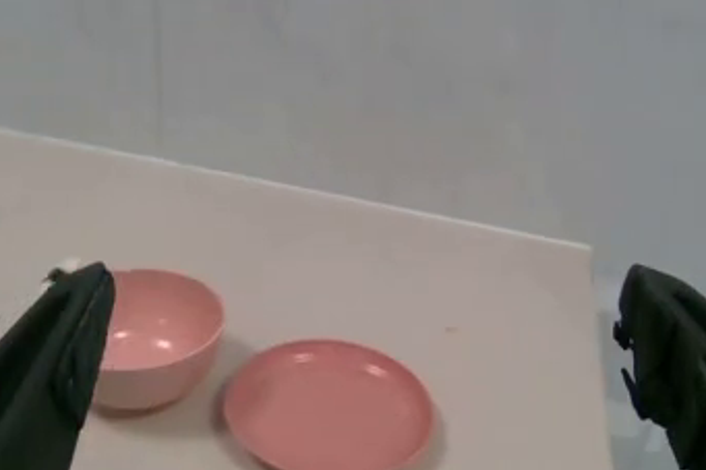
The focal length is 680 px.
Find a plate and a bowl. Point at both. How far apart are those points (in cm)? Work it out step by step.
Plate: at (326, 406), depth ≈ 53.3 cm
Bowl: at (166, 324), depth ≈ 58.0 cm
Gap across the image ≈ 15.1 cm
Depth gap = 58.0 - 53.3 = 4.7 cm
Distance = √(gap across the image² + depth gap²) = √(15.1² + 4.7²) = 15.8 cm
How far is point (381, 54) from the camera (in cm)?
82.6
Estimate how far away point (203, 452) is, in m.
0.481
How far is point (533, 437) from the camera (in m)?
0.511
